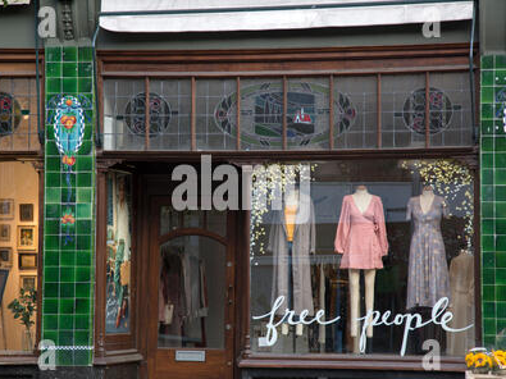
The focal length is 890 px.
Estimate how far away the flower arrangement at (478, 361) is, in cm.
942.2
